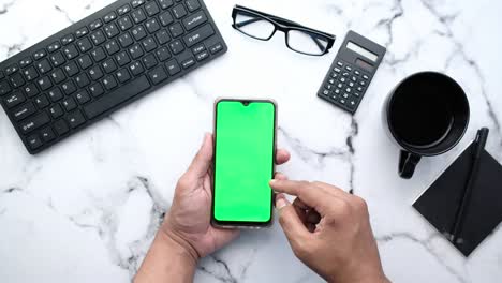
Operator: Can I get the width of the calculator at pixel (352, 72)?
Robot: 0.053 m
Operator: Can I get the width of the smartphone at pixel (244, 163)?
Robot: 0.072 m
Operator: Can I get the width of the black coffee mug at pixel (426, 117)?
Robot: 0.101 m
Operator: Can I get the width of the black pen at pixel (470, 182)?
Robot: 0.009 m
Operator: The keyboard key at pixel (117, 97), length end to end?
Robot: 0.086 m
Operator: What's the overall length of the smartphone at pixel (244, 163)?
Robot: 0.155 m
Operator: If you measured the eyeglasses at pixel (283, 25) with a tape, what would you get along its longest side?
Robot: 0.132 m
